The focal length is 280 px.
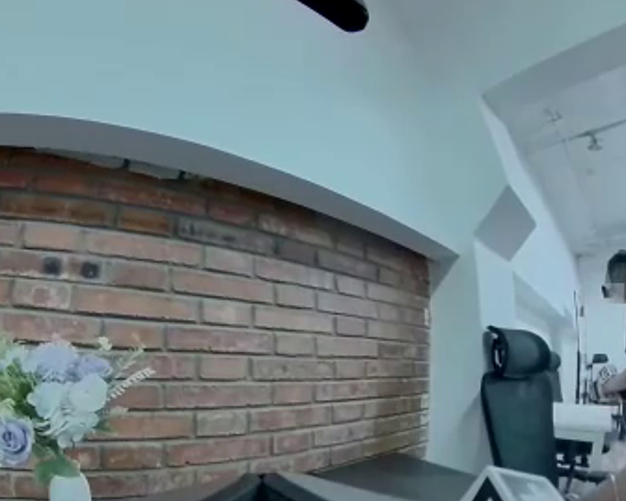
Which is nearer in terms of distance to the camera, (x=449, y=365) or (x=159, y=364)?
(x=159, y=364)

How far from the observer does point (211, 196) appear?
1.999ft

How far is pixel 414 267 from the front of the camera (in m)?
1.015

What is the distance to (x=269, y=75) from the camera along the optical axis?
65.4 cm

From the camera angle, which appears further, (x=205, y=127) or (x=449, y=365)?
(x=449, y=365)

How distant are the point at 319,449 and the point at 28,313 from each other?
697 mm

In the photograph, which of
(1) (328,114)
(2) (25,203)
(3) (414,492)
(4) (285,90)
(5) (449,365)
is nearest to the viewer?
(2) (25,203)

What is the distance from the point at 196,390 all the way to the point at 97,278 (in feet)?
0.939

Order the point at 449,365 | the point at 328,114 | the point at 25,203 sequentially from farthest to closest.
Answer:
the point at 449,365 → the point at 328,114 → the point at 25,203

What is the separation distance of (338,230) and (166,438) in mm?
675

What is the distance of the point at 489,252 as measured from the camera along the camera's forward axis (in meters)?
1.027

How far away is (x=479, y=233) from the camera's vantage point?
973 millimetres

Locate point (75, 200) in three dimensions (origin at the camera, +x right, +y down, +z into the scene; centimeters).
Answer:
(-43.5, -12.4, 42.9)

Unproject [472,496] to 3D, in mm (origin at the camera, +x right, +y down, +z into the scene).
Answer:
(134, 172, 154)

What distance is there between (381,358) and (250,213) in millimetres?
543

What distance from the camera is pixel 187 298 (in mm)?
505

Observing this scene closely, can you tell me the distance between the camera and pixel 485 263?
0.977 metres

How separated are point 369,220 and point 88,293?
2.220 ft

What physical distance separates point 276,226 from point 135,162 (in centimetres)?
34.7

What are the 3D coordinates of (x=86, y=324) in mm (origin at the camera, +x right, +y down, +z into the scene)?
(-390, 110, 376)

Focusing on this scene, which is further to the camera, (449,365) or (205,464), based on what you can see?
(449,365)

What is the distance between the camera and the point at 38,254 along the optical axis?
36.0cm

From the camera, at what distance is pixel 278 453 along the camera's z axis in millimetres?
510
